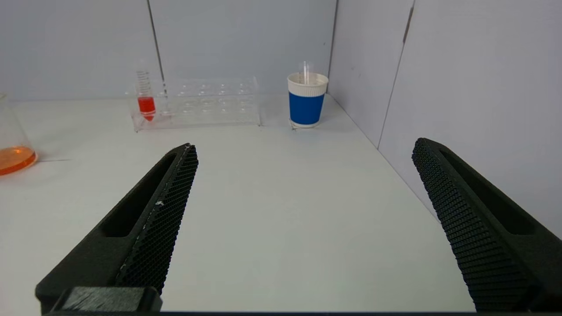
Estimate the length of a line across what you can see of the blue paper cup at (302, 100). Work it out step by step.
True size: about 6.3 cm
Edges: (289, 100), (323, 100)
Size in pixels = 323 - 289 = 34 px
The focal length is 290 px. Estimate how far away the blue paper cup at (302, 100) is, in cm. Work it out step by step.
Distance = focal length * true size / size in pixels = 290 * 6.3 / 34 = 53.7 cm
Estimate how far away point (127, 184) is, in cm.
39.8
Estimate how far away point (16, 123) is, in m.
0.41
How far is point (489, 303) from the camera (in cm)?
7.8
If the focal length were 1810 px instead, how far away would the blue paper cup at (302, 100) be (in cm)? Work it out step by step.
Distance = focal length * true size / size in pixels = 1810 * 6.3 / 34 = 335.4 cm
